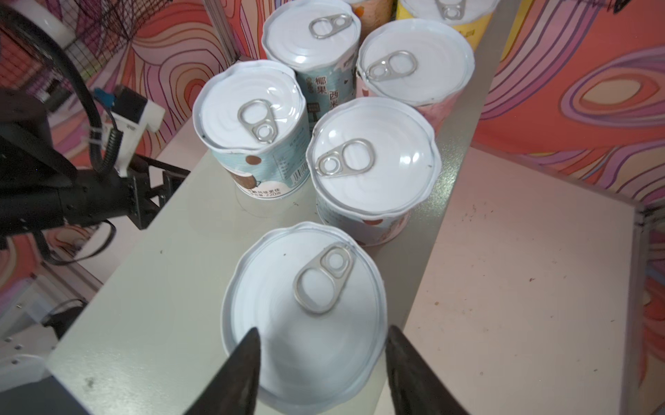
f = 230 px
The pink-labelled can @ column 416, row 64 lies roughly 16.7 cm from the fingertips.
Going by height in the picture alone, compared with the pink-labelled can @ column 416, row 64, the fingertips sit lower.
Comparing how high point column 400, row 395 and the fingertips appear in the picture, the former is lower.
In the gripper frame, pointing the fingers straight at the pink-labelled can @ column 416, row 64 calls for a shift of 6.8 cm to the right and 9.8 cm up.
